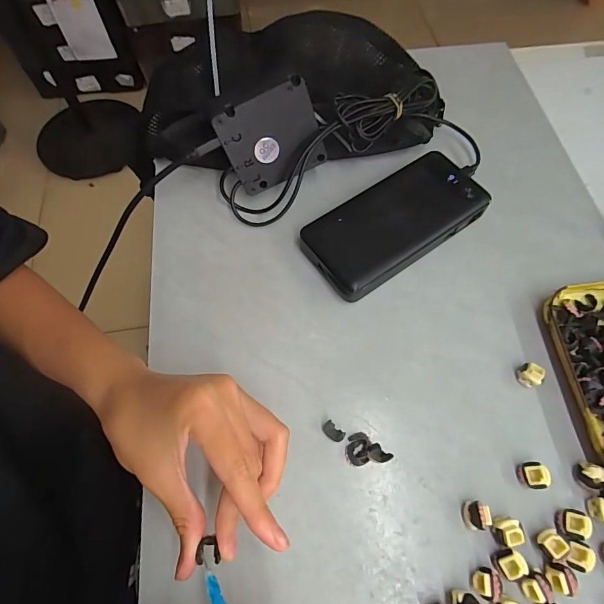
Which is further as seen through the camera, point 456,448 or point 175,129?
point 175,129

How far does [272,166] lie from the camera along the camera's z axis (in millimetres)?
330

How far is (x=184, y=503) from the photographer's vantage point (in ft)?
0.702

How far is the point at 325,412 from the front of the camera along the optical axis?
0.280 meters

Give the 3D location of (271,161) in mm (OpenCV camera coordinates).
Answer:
(-26, -117, 326)

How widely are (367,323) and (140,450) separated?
0.182 meters

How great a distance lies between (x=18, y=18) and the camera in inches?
51.26

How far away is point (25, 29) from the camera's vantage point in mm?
1327

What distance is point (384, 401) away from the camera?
0.930 feet

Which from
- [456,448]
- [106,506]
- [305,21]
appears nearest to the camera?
[456,448]

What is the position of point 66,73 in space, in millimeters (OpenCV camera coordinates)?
(-873, -846, 1449)

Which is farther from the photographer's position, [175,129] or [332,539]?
[175,129]

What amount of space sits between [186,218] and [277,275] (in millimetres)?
98

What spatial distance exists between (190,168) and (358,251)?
0.612 feet

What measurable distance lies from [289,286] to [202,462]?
147 millimetres

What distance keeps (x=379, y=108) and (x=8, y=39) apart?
1653 millimetres

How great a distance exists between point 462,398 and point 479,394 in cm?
1.4

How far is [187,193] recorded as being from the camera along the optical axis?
36.3 cm

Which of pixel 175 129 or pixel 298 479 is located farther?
pixel 175 129

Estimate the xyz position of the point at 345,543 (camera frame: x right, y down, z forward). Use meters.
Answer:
(0.028, 0.152, 0.247)

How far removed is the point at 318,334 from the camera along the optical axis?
306mm

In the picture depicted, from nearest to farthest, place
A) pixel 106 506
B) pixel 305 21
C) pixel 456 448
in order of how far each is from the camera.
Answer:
pixel 456 448 → pixel 106 506 → pixel 305 21

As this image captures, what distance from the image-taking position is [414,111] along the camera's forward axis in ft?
1.223
